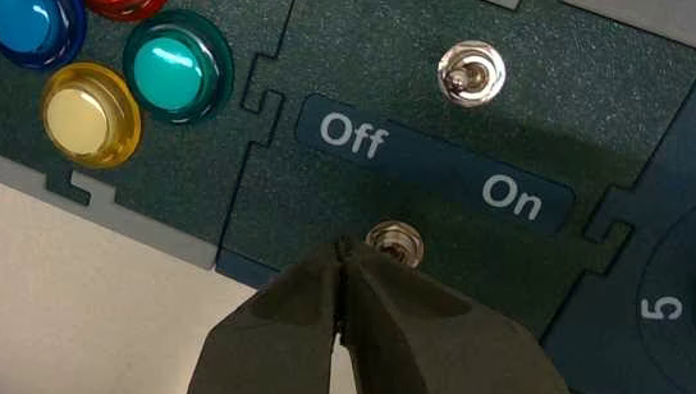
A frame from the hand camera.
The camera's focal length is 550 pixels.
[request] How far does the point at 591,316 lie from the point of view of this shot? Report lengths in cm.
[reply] 16.1 centimeters
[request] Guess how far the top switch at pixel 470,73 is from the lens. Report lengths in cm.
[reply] 14.1 centimeters
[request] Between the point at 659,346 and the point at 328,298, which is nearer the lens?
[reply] The point at 328,298
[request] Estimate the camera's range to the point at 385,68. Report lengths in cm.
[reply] 14.4 centimeters
